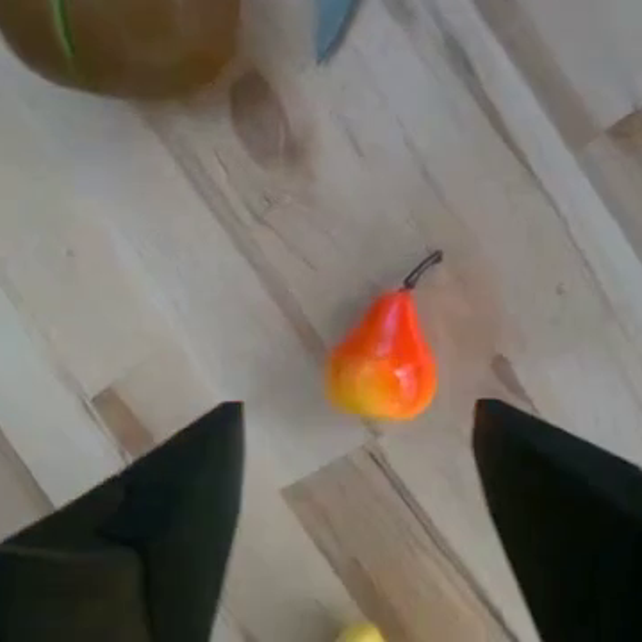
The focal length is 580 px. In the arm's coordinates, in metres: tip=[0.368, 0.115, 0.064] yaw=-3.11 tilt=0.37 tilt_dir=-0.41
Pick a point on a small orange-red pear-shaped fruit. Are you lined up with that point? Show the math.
Small orange-red pear-shaped fruit: pixel (380, 364)
Where the gripper would land: (422, 350)
Error right in the picture ≈ -0.010 m
Error up in the picture ≈ -0.004 m
Picture right, in the arm's axes = (cos(yaw), sin(yaw)) = (cos(-3.11), sin(-3.11)) = (-1.000, -0.032)
Picture up, in the arm's axes = (-sin(yaw), cos(yaw)) = (0.032, -1.000)
Move = error right * picture right + error up * picture up = -0.010 * (-1.000, -0.032) + (-0.004) * (0.032, -1.000) = (0.010, 0.004) m
New position = tip + move = (0.368, 0.115) + (0.010, 0.004) = (0.378, 0.119) m
Distance to move = sqrt(0.010^2 + 0.004^2) = 0.011 m
Lined up (within 0.02 m)? 0.011 < 0.02, so yes
